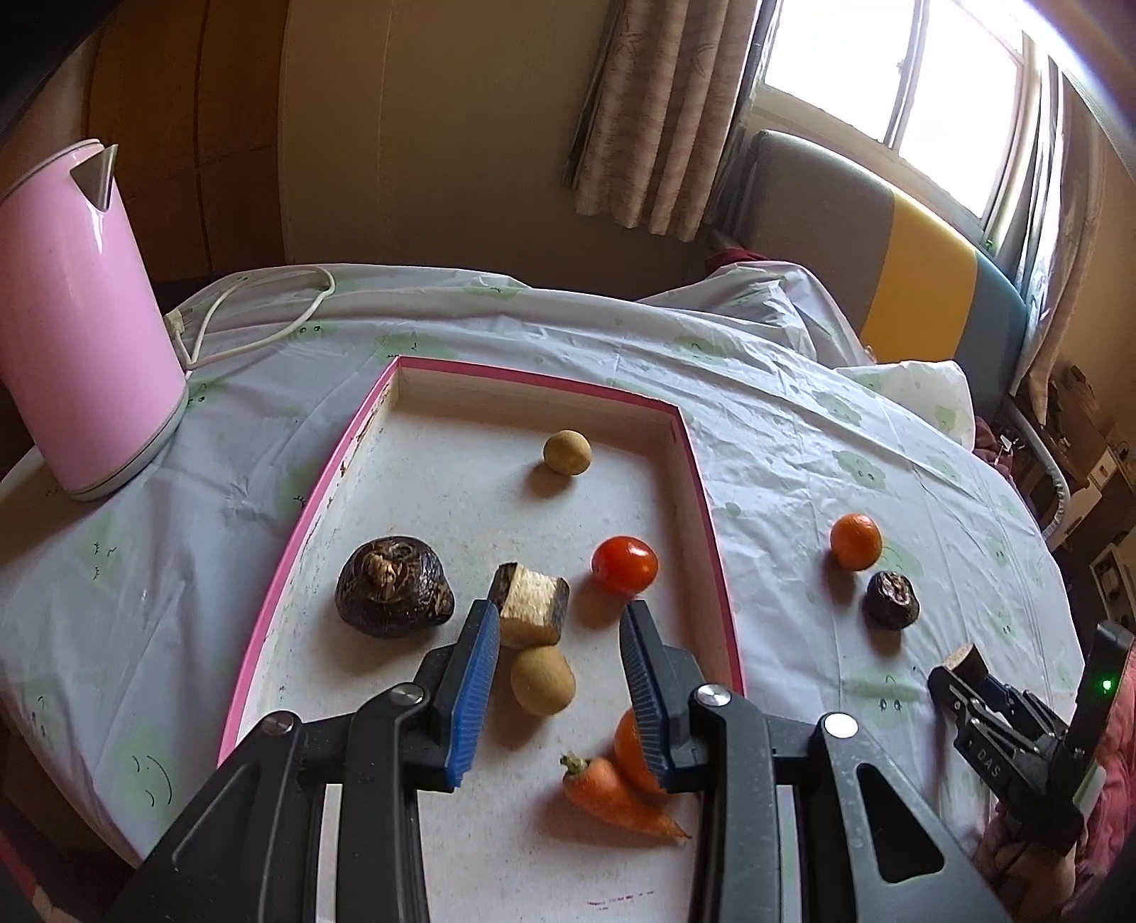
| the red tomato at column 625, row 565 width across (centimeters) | 3.0 |
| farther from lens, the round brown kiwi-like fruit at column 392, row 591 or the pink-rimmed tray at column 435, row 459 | pink-rimmed tray |
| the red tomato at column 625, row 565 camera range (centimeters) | 19.0 |
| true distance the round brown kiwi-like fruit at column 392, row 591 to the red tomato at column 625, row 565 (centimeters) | 9.9 |
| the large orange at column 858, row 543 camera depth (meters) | 0.227 |
